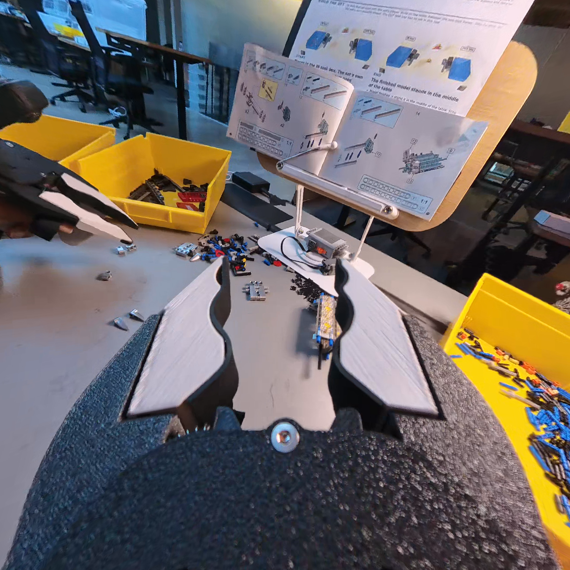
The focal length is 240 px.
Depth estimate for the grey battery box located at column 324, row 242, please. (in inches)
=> 19.1 in.
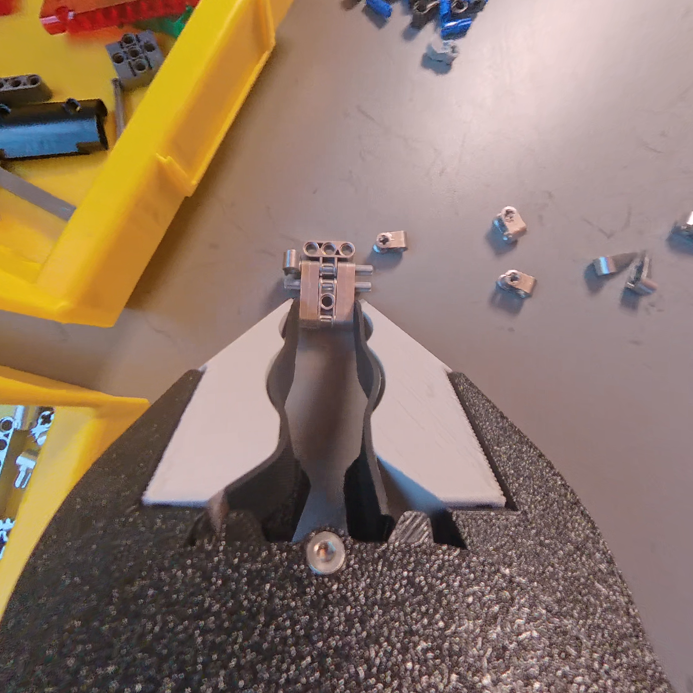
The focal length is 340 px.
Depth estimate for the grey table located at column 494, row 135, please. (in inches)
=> 6.8 in.
